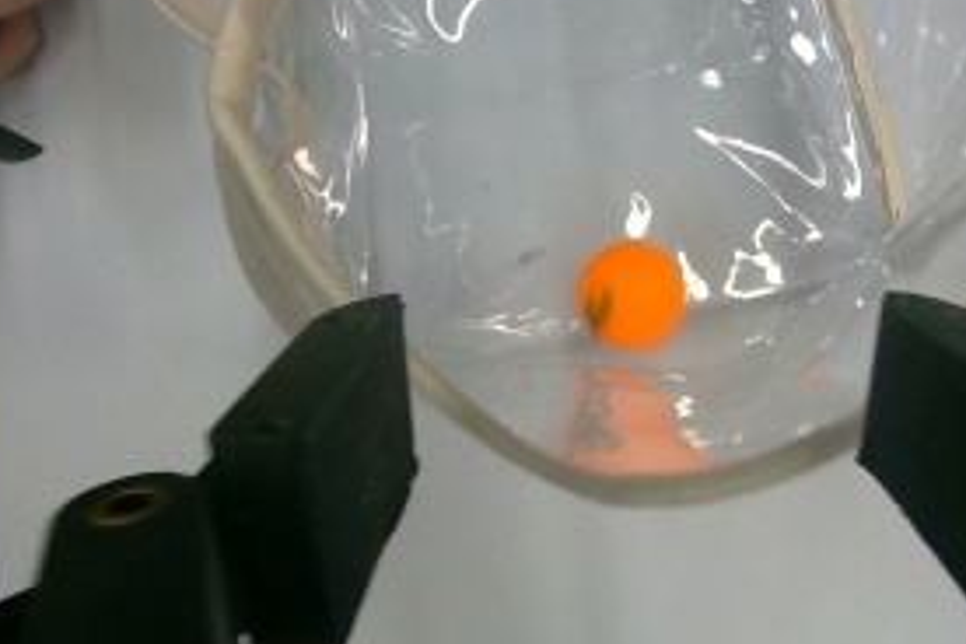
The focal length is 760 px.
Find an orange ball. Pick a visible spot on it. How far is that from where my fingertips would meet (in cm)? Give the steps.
Where the fingertips would meet: pixel (647, 408), depth ≈ 11.2 cm
Orange ball: pixel (631, 285), depth ≈ 30.0 cm
Ahead = object depth - fingertip depth = 30.0 - 11.2 = 18.8 cm
Right of the fingertips ≈ 0.9 cm
Down from the fingertips ≈ -3.7 cm
Straight-line distance = √(ahead² + right² + down²) = √(18.8² + 0.9² + (-3.7)²) = 19.2 cm
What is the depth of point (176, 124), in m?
0.33
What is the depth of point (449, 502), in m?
0.32
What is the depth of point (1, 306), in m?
0.33
